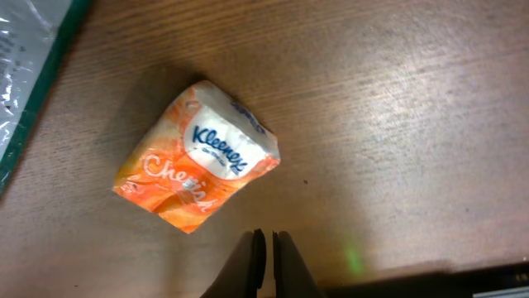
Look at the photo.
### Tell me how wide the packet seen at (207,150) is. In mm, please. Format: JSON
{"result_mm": 49}

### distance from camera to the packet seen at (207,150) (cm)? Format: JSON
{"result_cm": 11.9}

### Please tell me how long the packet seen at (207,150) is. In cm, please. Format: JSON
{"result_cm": 7.2}

